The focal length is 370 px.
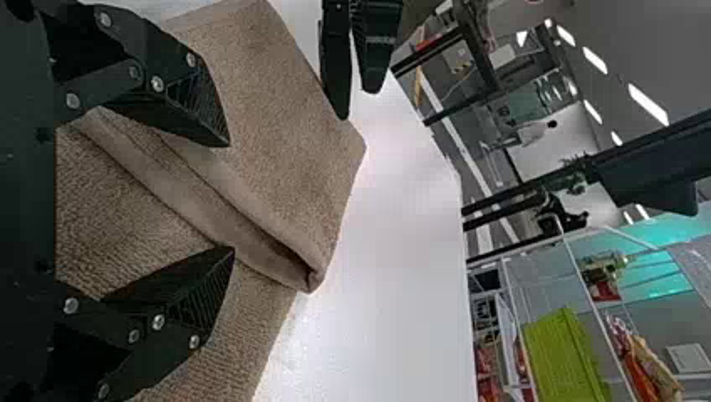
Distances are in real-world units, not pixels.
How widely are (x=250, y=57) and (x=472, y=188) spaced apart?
5206 mm

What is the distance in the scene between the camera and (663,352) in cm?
166.9

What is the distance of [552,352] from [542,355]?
0.128ft

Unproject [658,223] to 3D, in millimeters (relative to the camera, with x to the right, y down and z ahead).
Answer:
(1768, 144, 2146)

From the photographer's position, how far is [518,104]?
8467mm

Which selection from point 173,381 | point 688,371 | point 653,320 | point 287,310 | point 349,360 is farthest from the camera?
point 653,320

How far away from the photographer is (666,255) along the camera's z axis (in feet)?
5.665

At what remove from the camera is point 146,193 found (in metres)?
0.168

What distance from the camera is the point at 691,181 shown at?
1625mm

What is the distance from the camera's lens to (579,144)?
25.713 ft

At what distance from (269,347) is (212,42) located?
0.194 meters

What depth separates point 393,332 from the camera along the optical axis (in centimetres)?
30.9

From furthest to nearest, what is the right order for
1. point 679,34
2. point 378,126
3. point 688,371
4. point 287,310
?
point 679,34 → point 688,371 → point 378,126 → point 287,310

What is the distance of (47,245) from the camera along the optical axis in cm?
9.8

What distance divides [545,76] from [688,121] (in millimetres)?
7513

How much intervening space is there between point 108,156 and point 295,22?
0.286 metres

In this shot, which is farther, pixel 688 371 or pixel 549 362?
pixel 688 371

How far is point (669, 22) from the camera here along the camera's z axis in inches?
174.03

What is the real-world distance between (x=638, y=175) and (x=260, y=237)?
1.984 m

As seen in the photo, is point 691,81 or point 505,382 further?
point 691,81

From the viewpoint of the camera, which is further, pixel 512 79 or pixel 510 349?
pixel 512 79

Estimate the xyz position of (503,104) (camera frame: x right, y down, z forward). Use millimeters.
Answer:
(3410, -2266, 8661)

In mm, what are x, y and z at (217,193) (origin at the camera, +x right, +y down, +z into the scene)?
(-77, -3, 194)
